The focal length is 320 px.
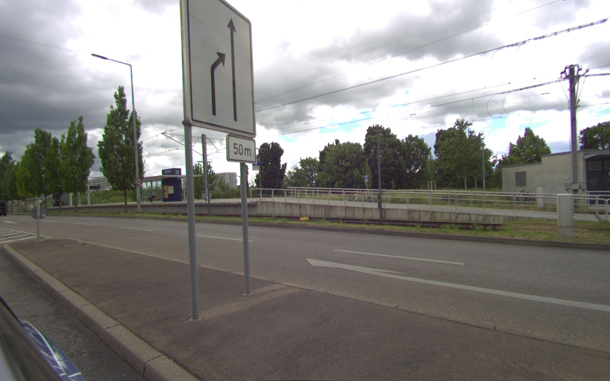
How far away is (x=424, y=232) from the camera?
10094mm

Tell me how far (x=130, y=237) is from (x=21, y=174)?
48321 millimetres

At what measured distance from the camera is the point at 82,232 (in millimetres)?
13787

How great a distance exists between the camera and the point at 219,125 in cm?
375

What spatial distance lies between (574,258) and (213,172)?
2030 inches

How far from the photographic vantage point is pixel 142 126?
90.9 ft

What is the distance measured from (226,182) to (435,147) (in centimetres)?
3191

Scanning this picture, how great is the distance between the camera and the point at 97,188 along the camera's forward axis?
176ft

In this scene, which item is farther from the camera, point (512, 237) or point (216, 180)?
point (216, 180)

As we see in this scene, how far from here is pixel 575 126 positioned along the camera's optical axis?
62.1ft

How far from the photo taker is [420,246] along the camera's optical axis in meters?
8.44

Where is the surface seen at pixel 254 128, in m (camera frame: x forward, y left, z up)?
(4.39, 0.64, 0.83)

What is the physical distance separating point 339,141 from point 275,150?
12.3m

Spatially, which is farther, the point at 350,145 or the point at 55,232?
the point at 350,145

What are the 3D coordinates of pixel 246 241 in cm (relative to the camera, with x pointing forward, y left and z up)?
(1018, 174, -161)

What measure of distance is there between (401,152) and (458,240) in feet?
120

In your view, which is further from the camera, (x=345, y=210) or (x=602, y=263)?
(x=345, y=210)

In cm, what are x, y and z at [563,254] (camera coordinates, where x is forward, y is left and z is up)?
(707, -587, -140)

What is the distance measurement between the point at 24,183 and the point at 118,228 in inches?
1513

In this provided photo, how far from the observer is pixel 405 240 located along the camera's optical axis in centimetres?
955

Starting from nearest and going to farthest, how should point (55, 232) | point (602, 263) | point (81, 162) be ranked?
1. point (602, 263)
2. point (55, 232)
3. point (81, 162)

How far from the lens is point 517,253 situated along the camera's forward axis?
7262 mm

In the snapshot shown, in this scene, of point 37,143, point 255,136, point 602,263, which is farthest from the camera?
point 37,143
